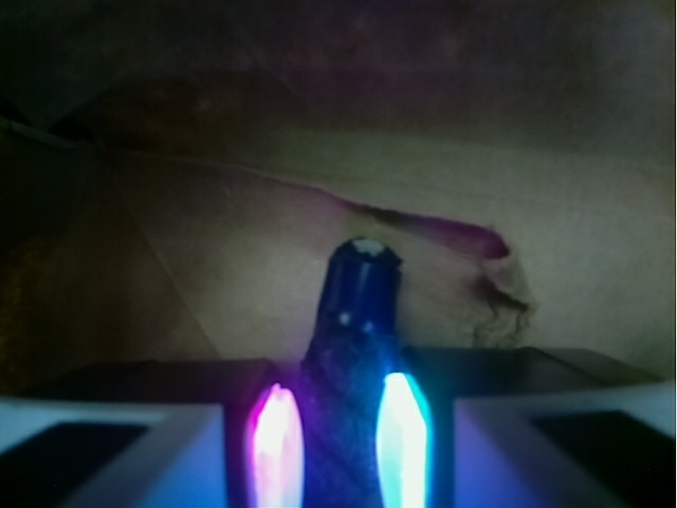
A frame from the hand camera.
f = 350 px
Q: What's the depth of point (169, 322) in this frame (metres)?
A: 0.06 metres
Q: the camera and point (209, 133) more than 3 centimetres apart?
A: yes
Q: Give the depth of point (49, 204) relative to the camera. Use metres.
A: 0.07 metres
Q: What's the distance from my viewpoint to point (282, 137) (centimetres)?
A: 6 centimetres
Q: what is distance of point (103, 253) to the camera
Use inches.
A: 3 inches
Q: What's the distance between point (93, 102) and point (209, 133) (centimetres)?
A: 2 centimetres
